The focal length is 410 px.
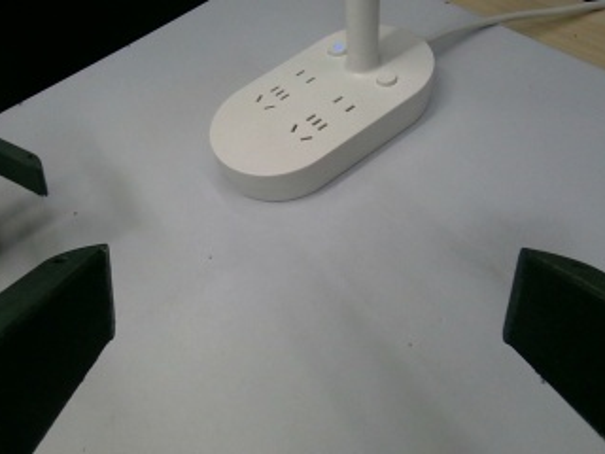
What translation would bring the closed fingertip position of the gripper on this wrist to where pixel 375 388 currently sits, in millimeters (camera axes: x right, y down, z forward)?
(38, 77, 103)

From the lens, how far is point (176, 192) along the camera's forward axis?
1.010 feet

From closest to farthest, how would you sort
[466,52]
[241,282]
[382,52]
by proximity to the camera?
[241,282], [382,52], [466,52]

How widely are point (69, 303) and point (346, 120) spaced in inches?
9.32

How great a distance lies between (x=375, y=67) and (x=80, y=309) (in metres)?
0.277

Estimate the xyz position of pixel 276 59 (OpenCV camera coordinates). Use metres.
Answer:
(-0.024, -0.154, 0.378)

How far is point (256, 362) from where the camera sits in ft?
0.756

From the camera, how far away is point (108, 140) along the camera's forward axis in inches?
13.82

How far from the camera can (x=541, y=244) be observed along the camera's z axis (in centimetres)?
24.7

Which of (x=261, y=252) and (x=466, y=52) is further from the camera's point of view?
(x=466, y=52)

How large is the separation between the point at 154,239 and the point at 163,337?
0.247 ft

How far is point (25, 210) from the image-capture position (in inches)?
12.60

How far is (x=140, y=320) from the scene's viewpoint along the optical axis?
0.254 metres

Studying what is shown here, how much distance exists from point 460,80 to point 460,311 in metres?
0.190

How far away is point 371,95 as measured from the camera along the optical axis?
29.0 cm

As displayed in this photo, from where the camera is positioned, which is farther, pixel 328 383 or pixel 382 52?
pixel 382 52

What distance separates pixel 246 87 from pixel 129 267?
16.0 cm

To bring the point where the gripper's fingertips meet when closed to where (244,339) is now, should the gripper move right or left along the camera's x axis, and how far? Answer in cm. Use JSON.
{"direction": "left", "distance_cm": 3.3}

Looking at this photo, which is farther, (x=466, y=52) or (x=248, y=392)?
(x=466, y=52)

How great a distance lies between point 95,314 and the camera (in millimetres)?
82

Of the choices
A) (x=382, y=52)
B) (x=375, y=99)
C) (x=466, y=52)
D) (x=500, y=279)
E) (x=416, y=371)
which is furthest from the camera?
(x=466, y=52)

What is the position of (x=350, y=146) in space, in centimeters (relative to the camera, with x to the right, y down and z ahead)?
(3.1, -5.3, 27.8)

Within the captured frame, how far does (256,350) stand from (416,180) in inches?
6.02

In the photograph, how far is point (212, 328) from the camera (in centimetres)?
24.5

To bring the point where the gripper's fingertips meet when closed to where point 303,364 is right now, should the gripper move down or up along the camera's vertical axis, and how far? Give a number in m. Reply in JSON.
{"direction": "down", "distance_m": 0.069}

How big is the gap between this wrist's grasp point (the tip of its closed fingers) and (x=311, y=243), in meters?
0.155

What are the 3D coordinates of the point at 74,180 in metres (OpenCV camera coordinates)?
(-0.193, -0.039, 0.331)
